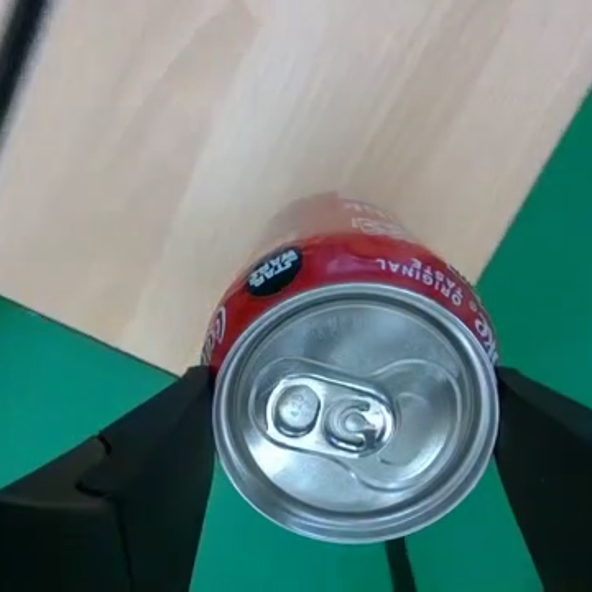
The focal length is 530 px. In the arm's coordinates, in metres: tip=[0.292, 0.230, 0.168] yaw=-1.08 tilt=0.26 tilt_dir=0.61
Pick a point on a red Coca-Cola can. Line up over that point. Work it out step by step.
Red Coca-Cola can: pixel (359, 410)
Spot straight below the gripper: (353, 393)
Gap right in the image ≈ 0.001 m
Gap up in the image ≈ -0.002 m
Image right, in the arm's axes = (cos(yaw), sin(yaw)) = (cos(-1.08), sin(-1.08)) = (0.471, -0.882)
Image up, in the arm's axes = (-sin(yaw), cos(yaw)) = (0.882, 0.471)
Move = gap right · image right + gap up · image up = 0.001 · (0.471, -0.882) + (-0.002) · (0.882, 0.471) = (-0.001, -0.002) m
New position = tip + move = (0.292, 0.230) + (-0.001, -0.002) = (0.291, 0.228) m
Length of the move = √((-0.001)² + (-0.002)²) = 0.002 m
Lined up before moving (within 0.02 m)? 0.002 < 0.02, so yes
